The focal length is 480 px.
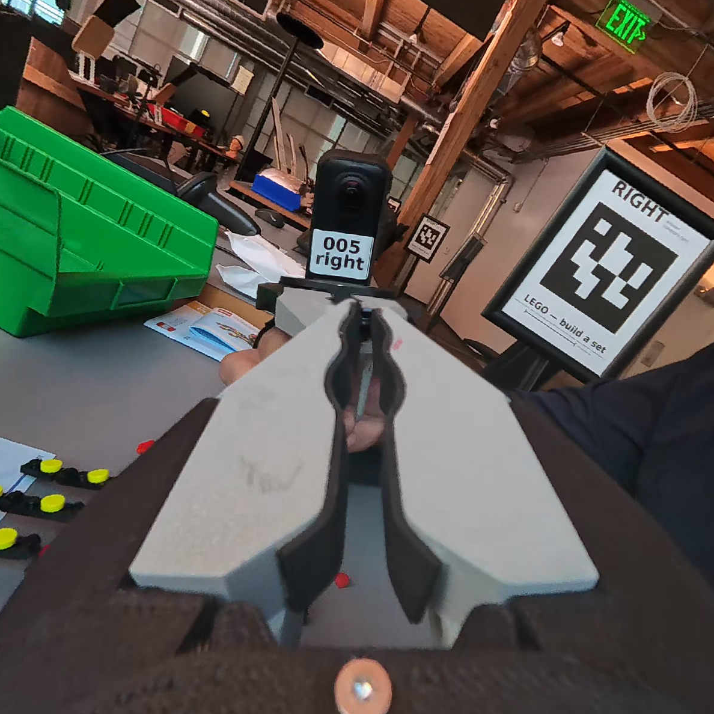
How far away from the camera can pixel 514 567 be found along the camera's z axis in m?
0.065

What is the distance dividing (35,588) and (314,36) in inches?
183.68

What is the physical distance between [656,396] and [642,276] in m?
0.417

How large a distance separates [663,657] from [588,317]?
2.643 feet

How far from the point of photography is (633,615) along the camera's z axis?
0.195ft

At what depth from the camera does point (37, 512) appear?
0.627 ft

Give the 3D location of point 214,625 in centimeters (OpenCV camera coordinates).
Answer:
(-1.7, 3.3, 6.0)

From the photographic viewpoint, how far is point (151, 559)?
6.8 centimetres

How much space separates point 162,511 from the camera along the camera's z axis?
74 millimetres

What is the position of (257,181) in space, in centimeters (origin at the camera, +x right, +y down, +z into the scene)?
(-55.0, -99.0, 273.9)

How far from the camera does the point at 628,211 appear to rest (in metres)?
0.734

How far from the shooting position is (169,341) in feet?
1.413

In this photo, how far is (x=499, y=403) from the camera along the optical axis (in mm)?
94

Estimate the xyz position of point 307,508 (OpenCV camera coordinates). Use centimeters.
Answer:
(-0.7, 2.3, 7.4)

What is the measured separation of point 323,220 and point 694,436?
31.7 cm

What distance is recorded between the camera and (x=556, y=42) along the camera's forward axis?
4.495m
